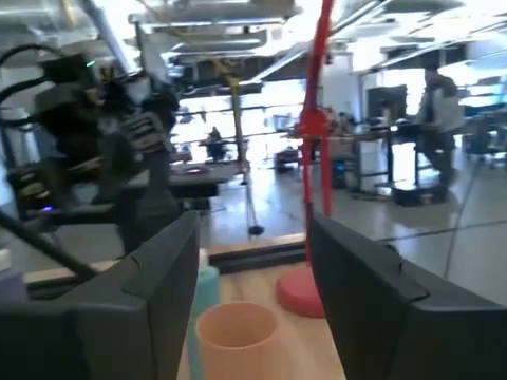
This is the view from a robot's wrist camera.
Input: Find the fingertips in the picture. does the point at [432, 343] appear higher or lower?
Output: lower
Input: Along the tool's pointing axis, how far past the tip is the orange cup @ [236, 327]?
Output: ~16.7 centimeters
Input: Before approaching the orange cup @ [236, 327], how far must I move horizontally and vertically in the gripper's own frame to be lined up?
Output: left 0.3 centimeters / down 18.4 centimeters
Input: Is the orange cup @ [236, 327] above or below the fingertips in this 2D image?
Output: below
